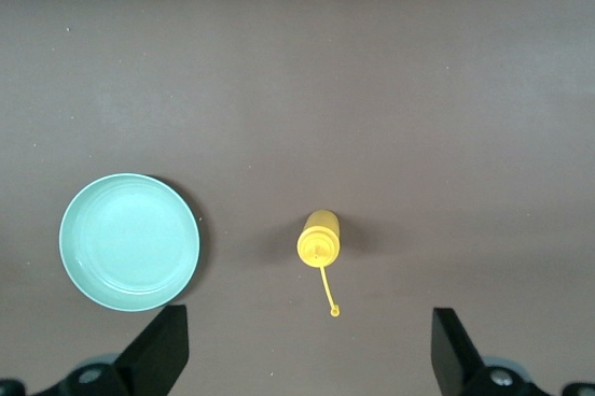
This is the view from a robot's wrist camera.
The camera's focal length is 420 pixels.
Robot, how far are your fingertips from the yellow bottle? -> about 296 millimetres
